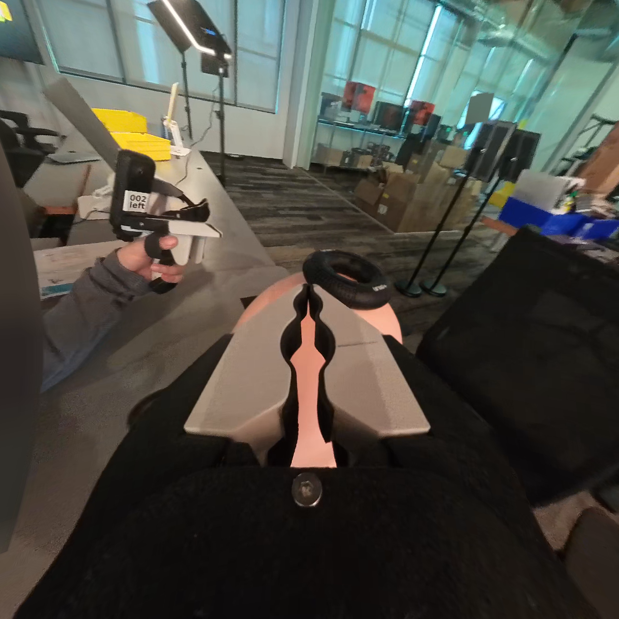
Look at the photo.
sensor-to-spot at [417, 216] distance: 3.27 meters
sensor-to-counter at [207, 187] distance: 1.35 meters
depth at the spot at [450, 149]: 3.91 meters
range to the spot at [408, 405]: 0.07 meters
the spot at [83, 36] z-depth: 3.22 meters
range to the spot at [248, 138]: 4.65 meters
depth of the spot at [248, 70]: 4.13 meters
